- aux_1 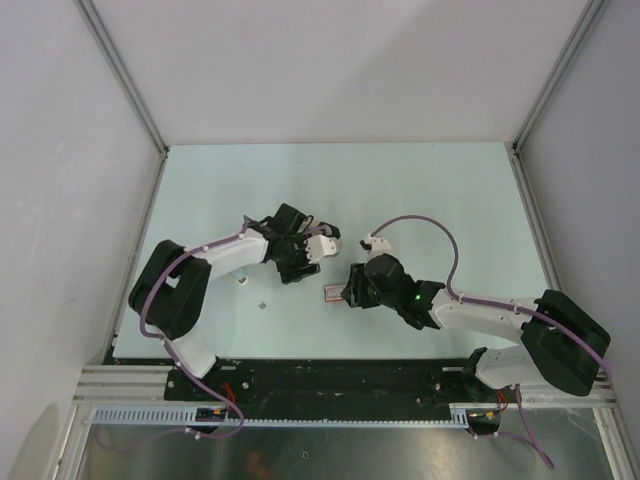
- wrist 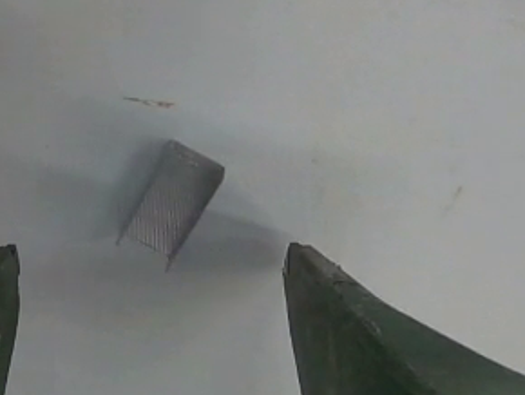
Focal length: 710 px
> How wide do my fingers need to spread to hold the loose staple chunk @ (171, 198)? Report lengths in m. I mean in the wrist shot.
0.014 metres
